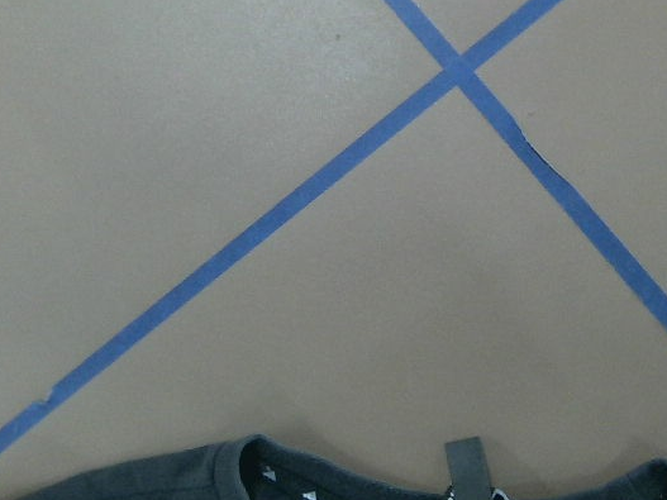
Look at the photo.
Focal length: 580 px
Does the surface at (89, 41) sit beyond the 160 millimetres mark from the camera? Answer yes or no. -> Yes.
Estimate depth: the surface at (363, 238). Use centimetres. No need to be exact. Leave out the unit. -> 28
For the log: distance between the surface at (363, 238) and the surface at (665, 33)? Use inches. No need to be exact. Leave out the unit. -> 7
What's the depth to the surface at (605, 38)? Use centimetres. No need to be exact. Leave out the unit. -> 27
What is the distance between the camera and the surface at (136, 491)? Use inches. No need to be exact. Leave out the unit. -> 11
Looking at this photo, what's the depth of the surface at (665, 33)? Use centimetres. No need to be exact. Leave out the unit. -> 26
